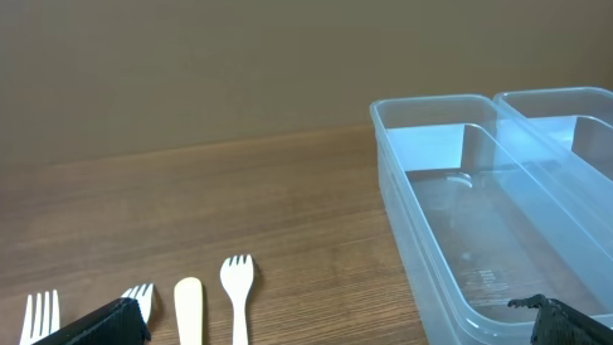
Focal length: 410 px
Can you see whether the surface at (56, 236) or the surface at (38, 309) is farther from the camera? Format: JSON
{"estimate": "surface at (56, 236)"}
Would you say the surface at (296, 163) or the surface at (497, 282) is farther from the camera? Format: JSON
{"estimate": "surface at (296, 163)"}
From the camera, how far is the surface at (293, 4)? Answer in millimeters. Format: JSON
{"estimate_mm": 543}
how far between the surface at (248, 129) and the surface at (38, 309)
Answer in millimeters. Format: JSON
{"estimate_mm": 349}
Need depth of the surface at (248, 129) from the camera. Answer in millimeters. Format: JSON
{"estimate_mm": 622}
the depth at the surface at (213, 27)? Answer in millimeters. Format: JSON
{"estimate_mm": 544}
